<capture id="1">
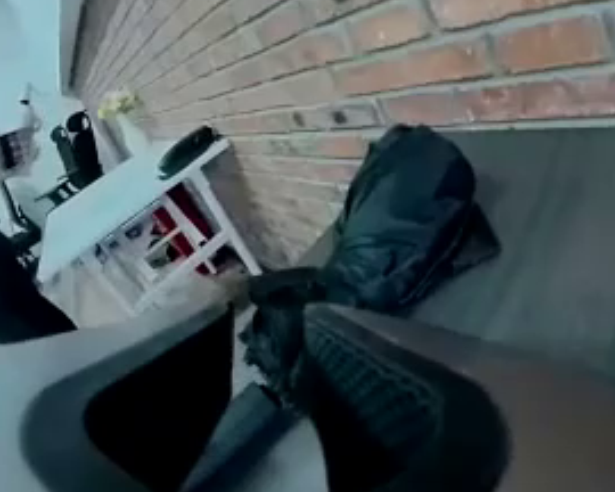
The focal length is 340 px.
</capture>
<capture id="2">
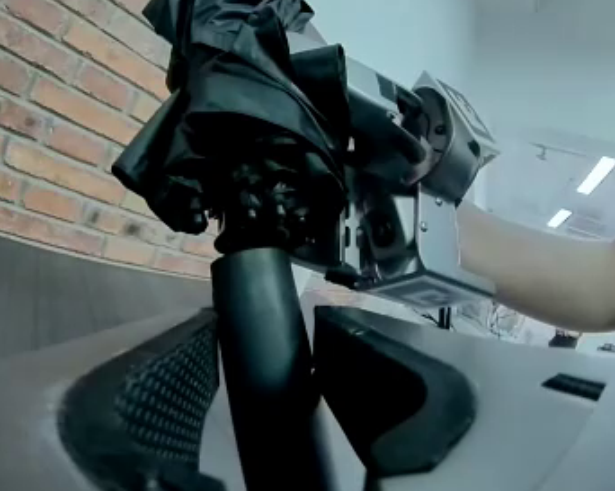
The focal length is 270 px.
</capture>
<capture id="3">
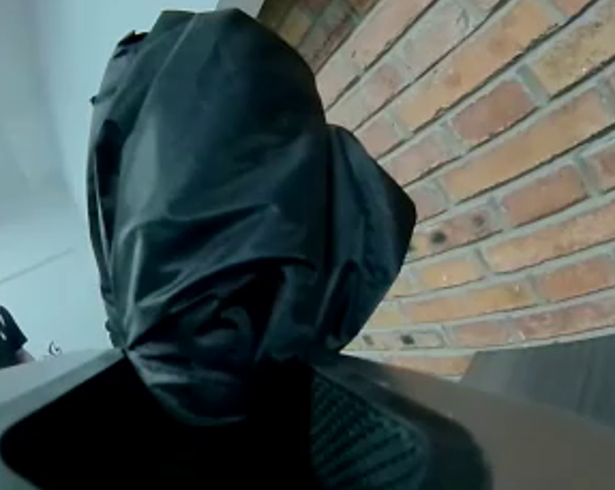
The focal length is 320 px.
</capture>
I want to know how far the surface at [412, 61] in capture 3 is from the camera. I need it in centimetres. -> 40.7
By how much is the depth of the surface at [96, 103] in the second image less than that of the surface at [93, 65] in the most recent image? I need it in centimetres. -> 49.7
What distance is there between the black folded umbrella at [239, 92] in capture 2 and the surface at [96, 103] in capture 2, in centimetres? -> 49.6
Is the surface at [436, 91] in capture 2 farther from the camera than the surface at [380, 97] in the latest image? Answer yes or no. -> no
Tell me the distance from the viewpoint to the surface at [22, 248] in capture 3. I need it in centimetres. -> 275.6
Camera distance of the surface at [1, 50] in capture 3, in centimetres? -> 133.3
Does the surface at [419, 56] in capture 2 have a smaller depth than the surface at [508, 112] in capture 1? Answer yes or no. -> no
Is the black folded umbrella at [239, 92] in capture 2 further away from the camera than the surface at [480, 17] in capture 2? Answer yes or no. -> no
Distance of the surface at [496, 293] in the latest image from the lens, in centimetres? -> 49.7
